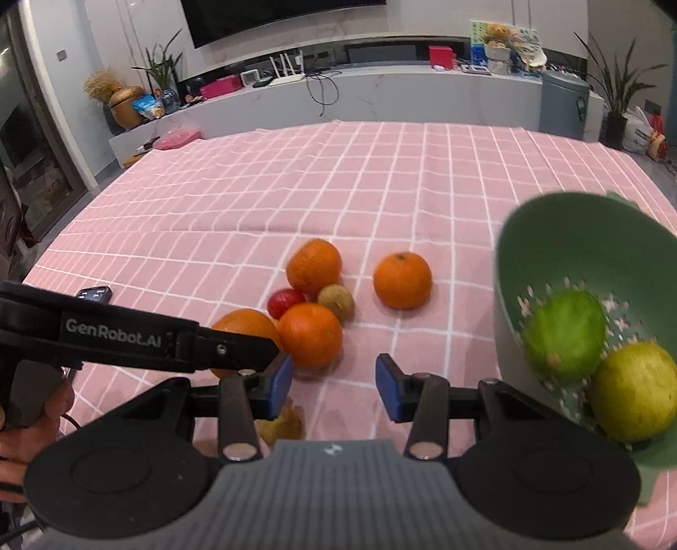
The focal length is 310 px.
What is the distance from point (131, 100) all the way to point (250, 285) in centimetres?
243.0

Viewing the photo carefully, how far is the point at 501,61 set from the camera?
3.878ft

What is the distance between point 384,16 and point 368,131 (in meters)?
1.453

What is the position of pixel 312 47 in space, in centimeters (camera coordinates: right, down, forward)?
(-13.1, -140.8, 147.9)

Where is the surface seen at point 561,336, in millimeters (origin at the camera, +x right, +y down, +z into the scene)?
(70, 16, 78)

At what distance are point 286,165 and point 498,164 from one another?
0.996 ft

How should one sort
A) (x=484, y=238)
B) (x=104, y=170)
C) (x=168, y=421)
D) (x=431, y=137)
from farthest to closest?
(x=104, y=170) > (x=431, y=137) > (x=484, y=238) > (x=168, y=421)

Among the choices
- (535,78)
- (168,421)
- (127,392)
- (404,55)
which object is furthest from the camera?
(404,55)

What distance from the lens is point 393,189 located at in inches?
13.76

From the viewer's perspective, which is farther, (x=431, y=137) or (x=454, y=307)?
(x=431, y=137)

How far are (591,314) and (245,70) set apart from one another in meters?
2.235

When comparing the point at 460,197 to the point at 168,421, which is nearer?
the point at 168,421

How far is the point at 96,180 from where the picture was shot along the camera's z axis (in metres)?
2.090

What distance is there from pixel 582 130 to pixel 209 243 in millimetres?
1633

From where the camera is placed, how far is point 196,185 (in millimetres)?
466

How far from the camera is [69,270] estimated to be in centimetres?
38.7

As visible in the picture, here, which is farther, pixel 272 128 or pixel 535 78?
pixel 272 128

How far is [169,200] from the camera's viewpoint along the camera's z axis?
0.450 metres

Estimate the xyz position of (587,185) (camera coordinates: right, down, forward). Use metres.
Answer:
(0.339, -0.134, 0.308)

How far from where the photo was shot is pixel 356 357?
214 mm

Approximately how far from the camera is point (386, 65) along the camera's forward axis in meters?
1.466

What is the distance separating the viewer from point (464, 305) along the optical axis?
22.4cm

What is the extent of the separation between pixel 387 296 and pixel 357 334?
0.115 feet
